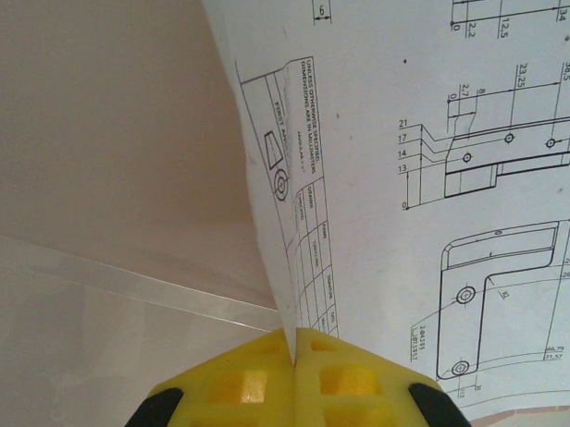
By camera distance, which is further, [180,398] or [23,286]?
[23,286]

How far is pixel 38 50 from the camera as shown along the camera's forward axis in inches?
3.59

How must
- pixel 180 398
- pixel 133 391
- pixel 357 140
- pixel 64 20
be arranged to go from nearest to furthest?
1. pixel 180 398
2. pixel 64 20
3. pixel 357 140
4. pixel 133 391

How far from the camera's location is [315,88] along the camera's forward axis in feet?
0.337

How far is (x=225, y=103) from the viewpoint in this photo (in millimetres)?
104

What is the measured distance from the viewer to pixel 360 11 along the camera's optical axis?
0.098m

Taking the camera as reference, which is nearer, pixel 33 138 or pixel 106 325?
pixel 33 138

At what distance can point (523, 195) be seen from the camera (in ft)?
0.409

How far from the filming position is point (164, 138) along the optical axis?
0.343 feet

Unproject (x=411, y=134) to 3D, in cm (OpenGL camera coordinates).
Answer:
(4.0, 2.5, -11.5)

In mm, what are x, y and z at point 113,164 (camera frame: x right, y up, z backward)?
(-50, 14, -105)

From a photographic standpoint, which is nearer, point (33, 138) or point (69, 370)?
point (33, 138)

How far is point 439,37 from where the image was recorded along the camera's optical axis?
104mm

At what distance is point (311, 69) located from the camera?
3.96 inches

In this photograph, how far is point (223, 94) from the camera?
10.2 centimetres

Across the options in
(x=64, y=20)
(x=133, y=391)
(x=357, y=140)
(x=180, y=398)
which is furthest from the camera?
(x=133, y=391)

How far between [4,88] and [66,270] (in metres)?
0.055

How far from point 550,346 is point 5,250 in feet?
0.684

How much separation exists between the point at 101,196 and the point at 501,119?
0.413ft

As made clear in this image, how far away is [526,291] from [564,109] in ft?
0.230

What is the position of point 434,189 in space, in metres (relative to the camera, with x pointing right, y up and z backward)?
(0.051, 0.008, -0.123)

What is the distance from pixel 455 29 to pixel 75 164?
0.115 m

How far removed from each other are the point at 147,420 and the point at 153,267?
0.070 metres
